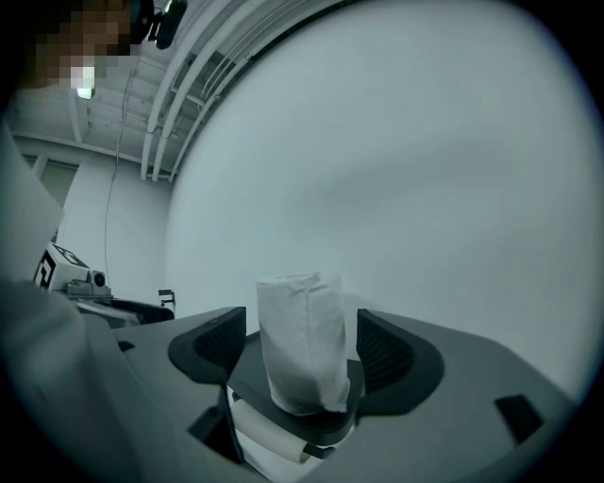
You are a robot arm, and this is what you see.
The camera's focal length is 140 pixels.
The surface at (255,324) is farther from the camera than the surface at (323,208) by 0.050 m.
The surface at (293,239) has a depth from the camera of 0.205 m.
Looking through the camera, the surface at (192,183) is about 0.676 m away.
